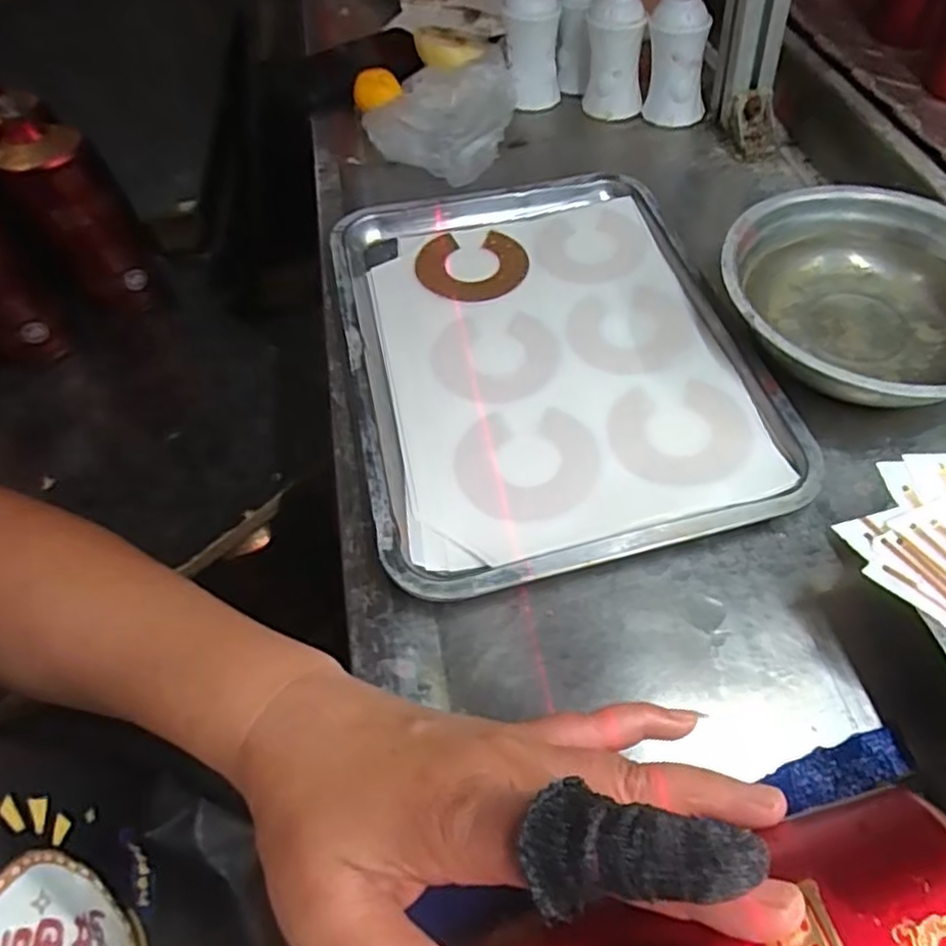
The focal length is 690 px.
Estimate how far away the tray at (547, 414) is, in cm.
46.5
